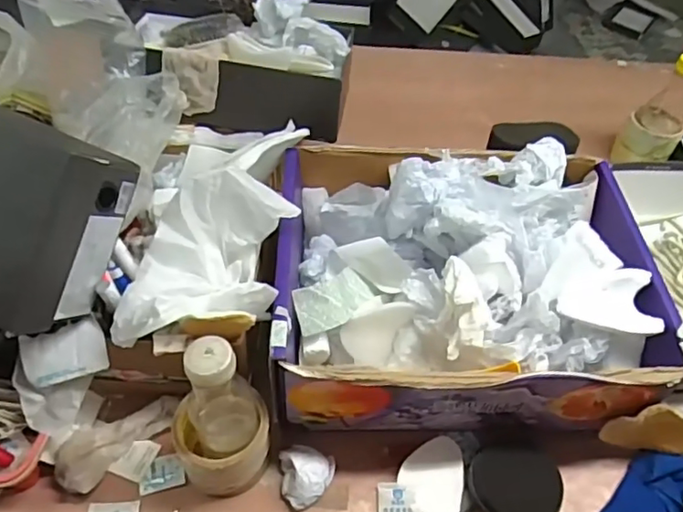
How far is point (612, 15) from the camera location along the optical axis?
2546mm

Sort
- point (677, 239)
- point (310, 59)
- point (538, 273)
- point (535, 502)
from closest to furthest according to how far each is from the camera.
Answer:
point (535, 502)
point (538, 273)
point (310, 59)
point (677, 239)

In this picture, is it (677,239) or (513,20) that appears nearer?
(677,239)

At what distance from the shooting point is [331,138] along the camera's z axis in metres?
0.772

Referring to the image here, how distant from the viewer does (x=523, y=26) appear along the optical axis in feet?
7.358

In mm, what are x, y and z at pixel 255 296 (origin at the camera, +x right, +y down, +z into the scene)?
(-81, 39, 563)

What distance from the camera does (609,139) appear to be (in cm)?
94.5

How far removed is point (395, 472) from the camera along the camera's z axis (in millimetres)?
608

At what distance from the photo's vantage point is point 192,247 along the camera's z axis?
58.5cm

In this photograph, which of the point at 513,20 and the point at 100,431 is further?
the point at 513,20

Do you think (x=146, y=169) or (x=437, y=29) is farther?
(x=437, y=29)

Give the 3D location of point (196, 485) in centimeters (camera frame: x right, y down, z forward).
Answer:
(-14.5, 23.0, 59.8)

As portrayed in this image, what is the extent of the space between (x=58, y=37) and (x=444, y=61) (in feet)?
2.184

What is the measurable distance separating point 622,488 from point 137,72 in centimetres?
72.3

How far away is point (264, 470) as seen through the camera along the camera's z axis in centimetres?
60.8

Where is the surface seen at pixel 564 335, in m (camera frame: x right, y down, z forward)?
(0.244, 0.086, 0.636)

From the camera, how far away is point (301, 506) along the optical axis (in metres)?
0.579

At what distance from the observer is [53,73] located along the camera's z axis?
0.722m

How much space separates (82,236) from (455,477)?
431mm

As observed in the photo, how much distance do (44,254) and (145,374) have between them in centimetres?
18.9

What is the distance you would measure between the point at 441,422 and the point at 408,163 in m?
0.281

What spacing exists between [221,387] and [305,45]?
47.9 cm

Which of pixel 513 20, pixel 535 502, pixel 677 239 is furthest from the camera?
pixel 513 20
